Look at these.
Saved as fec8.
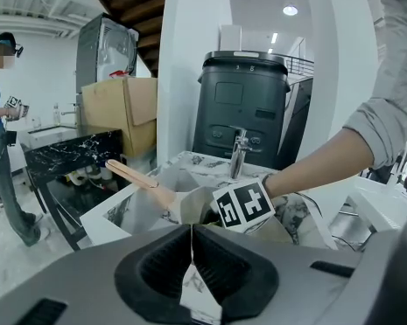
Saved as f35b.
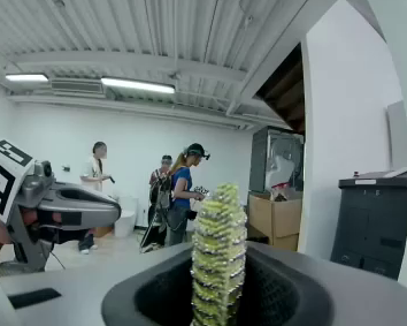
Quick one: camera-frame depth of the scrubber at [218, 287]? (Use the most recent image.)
6.8cm
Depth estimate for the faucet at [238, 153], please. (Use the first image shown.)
44.0cm
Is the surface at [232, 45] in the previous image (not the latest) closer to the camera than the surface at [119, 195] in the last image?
yes
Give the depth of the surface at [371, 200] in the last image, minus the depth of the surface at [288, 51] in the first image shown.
-319.5cm
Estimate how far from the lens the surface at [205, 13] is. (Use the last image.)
160.6cm
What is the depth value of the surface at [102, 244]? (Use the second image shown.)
259.6cm
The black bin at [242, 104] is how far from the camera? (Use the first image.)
74.5cm
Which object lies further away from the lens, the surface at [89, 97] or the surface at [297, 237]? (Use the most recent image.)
the surface at [89, 97]
